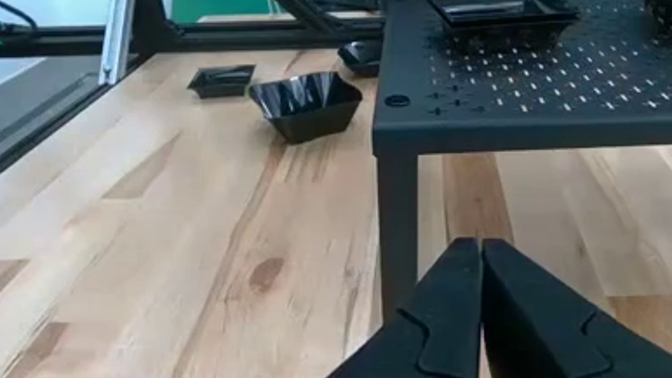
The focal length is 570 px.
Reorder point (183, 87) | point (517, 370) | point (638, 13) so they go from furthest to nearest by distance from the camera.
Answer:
point (183, 87)
point (638, 13)
point (517, 370)

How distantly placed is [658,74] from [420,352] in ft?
0.658

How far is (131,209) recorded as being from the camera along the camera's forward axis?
16.86 inches

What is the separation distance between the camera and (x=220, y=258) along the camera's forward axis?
367 mm

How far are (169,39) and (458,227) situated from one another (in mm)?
510

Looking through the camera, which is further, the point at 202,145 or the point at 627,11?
the point at 202,145

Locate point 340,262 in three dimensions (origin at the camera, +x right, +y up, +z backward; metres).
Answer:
(0.004, -0.044, -0.351)

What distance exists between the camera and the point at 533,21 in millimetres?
244

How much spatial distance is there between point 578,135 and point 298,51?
0.565m

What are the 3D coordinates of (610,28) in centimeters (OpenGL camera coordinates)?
(13.8, 8.1, -26.4)

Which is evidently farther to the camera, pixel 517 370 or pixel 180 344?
pixel 180 344

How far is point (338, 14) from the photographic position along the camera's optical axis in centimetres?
75.3

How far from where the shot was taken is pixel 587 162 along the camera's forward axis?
41.8cm

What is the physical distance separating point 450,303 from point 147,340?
0.271 metres

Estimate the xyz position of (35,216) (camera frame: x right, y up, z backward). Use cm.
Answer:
(-20.6, -1.9, -43.1)

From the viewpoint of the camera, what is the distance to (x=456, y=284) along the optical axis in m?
0.081

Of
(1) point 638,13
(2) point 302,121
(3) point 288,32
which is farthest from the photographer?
(3) point 288,32

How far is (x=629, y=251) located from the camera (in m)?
0.326

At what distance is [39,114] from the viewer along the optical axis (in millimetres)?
589

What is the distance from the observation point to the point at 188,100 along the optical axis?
59.7cm

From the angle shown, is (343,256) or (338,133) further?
(338,133)

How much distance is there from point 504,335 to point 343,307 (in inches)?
9.49

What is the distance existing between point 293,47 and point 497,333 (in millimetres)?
674
